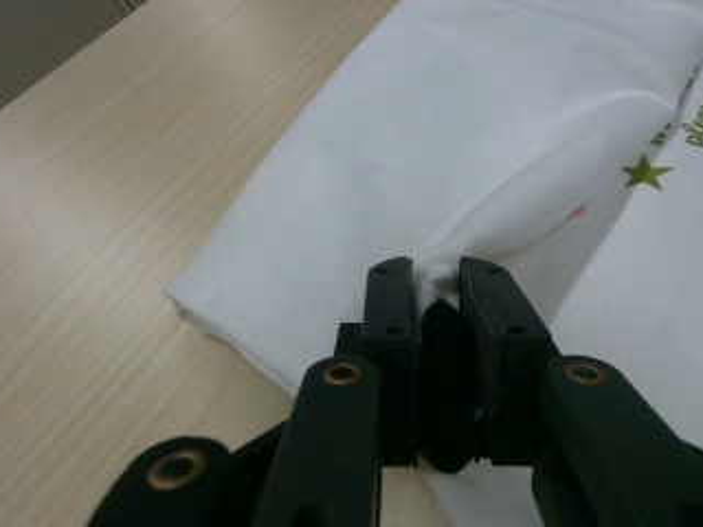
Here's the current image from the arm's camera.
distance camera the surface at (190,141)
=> 0.272 metres.
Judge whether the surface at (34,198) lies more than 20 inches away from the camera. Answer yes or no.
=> No.
